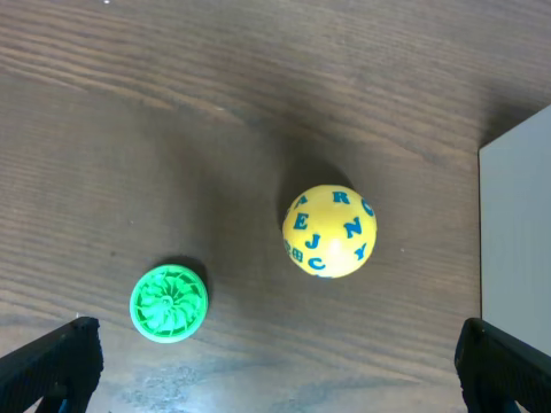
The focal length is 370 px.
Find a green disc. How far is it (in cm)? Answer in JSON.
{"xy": [170, 303], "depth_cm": 25.1}
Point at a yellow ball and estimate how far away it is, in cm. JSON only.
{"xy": [331, 227], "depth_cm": 23.7}
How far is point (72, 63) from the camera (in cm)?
31.8
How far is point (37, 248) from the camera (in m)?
0.276
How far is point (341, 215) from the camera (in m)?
0.239
